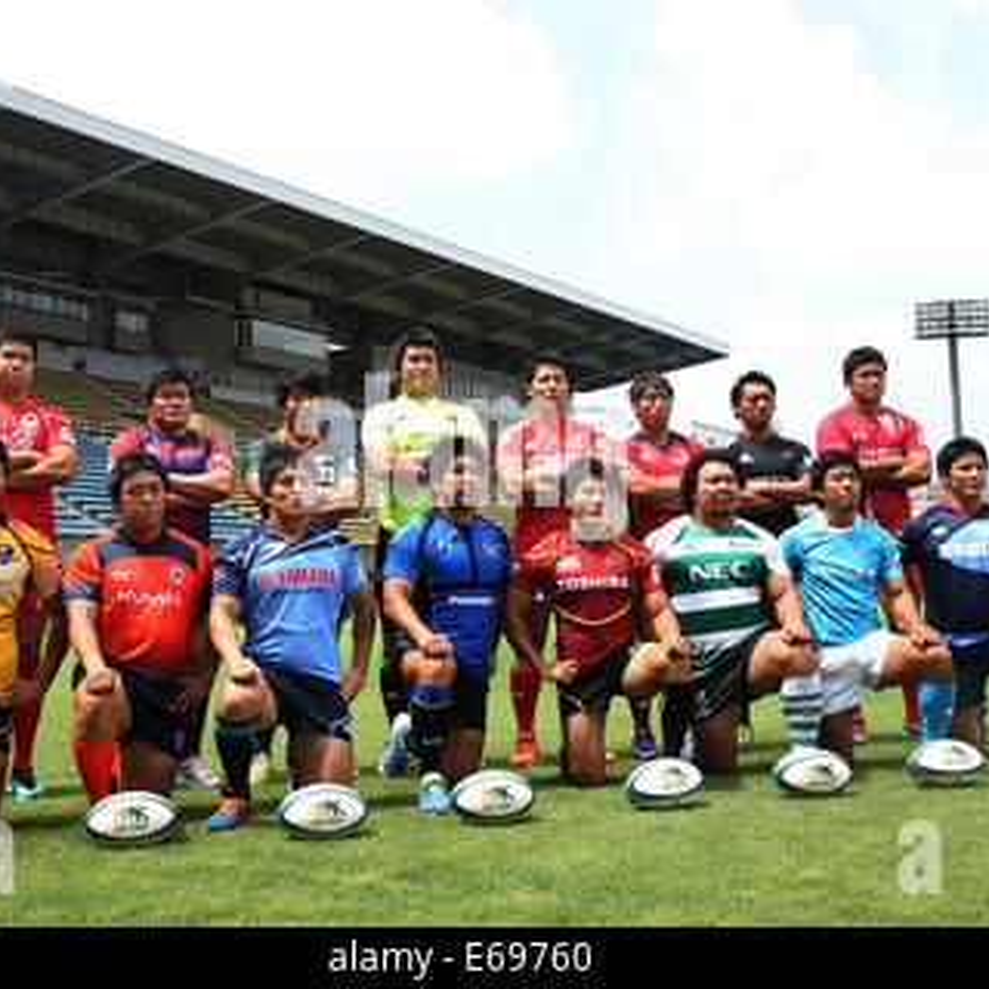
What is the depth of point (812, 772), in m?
4.89
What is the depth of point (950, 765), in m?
5.03
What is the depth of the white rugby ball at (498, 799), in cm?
446.5
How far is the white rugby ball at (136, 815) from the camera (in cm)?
414.5
